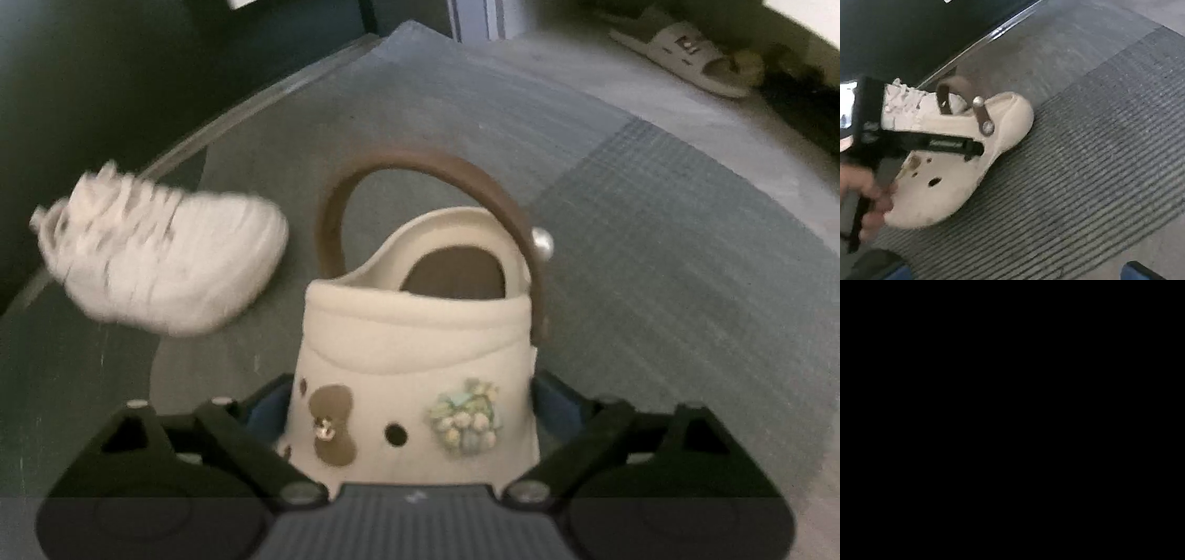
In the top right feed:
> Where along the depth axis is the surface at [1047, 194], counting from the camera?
0.404 metres
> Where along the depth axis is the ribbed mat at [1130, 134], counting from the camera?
0.400 metres
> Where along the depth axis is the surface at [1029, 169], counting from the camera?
0.453 metres
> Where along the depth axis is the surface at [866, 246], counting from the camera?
0.553 metres
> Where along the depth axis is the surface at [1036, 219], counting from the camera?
0.387 metres
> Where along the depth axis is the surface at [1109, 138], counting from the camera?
0.414 metres
